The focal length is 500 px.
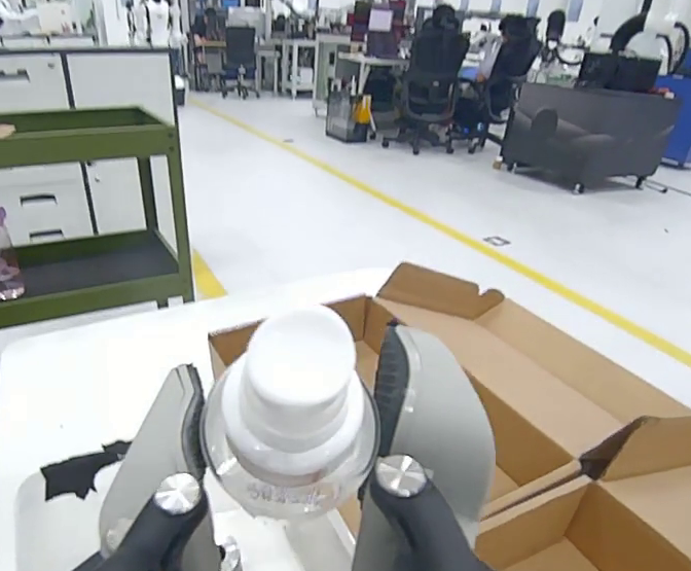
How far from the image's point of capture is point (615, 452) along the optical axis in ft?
1.229

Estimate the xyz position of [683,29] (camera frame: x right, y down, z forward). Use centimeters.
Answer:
(200.3, -152.2, 319.8)

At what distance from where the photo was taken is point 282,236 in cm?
258.6

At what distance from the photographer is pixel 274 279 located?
2.157 meters

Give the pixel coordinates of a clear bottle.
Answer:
(292, 431)

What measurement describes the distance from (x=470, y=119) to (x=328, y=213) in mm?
2281

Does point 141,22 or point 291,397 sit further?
point 141,22

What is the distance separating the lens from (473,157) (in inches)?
167.81

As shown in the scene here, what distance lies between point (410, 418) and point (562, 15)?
15.694ft

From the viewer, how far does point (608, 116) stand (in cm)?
321.5

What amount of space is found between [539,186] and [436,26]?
1.594 metres

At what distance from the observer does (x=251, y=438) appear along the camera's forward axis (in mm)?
89

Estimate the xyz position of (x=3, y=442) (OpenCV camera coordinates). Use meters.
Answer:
(-0.357, 0.159, 0.463)

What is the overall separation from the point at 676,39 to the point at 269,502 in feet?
13.663

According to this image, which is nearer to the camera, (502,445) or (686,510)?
(686,510)

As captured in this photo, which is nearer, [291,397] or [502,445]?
[291,397]

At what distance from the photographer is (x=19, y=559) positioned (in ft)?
0.861

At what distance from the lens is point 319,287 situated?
2.565 feet
